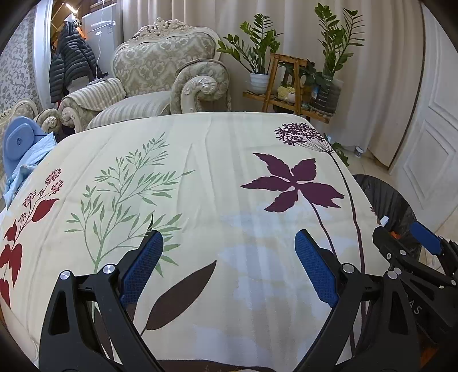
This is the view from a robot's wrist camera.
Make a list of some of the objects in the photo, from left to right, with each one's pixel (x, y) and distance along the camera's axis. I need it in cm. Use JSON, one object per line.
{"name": "ornate upholstered armchair", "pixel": [168, 67], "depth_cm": 119.4}
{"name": "green potted plant", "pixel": [263, 37], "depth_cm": 82.7}
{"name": "green potted plant", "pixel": [286, 91], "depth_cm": 87.6}
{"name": "green potted plant", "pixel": [337, 150], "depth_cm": 91.0}

